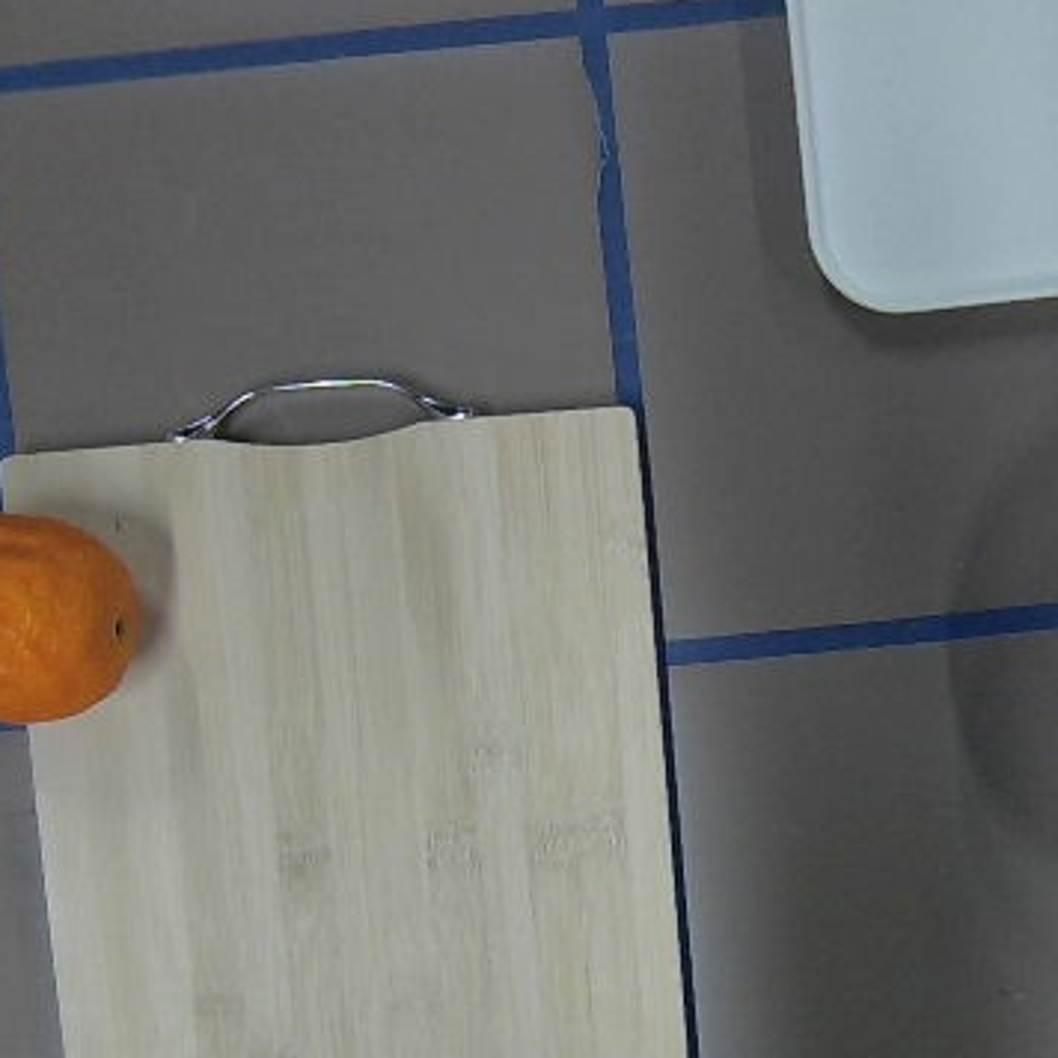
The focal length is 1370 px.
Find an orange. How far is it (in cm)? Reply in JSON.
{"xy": [16, 610], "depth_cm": 45.3}
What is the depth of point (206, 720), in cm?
53.0
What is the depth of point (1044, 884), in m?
0.542
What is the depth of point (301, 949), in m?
0.536
